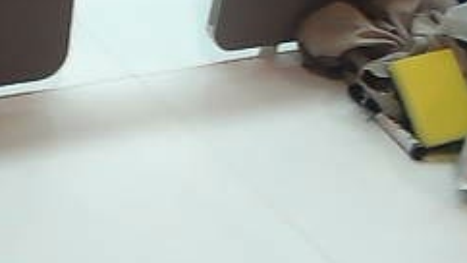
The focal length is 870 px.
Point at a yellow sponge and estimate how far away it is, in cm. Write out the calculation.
Location: (429, 82)
Endpoints: (419, 54), (453, 140)
Apparent size = sqrt((453 - 419)**2 + (140 - 54)**2) = 92 px
True size ~ 10.3 cm
Distance = focal length * true size / apparent size = 870 * 10.3 / 92 = 97.4 cm
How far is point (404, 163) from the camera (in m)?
0.957
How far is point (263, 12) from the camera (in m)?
1.078
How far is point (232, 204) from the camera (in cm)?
85.3
